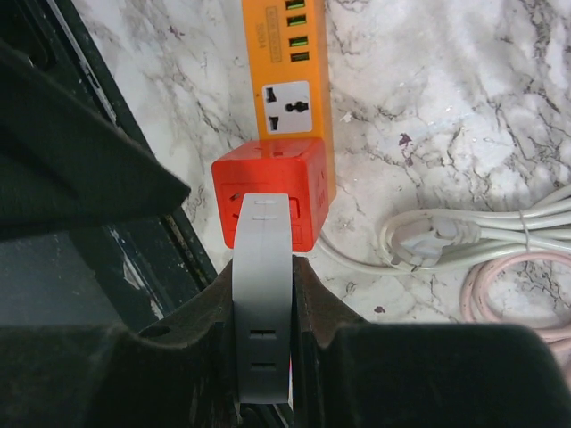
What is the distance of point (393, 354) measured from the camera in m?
0.032

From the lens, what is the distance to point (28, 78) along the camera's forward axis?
9.3cm

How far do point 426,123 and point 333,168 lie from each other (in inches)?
2.90

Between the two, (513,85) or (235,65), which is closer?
(513,85)

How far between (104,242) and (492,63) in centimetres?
38.9

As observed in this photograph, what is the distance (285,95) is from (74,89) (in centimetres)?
21.8

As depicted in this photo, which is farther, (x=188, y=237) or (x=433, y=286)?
(x=188, y=237)

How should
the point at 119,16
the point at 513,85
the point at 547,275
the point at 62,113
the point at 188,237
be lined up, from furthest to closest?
1. the point at 188,237
2. the point at 119,16
3. the point at 547,275
4. the point at 513,85
5. the point at 62,113

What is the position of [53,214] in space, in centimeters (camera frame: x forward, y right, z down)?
(10.4, -7.1, -0.1)

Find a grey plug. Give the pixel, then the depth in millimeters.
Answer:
(262, 304), 95 millimeters

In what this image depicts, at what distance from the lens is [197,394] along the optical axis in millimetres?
59

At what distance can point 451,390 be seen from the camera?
30mm

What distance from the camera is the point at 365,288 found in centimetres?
31.3

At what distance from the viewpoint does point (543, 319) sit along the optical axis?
0.278 m

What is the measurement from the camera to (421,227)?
23.8cm

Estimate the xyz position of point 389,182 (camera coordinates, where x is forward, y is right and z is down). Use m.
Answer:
(0.273, 0.079, -0.027)

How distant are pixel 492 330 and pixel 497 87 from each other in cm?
25.1

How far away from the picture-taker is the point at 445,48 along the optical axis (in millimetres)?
232
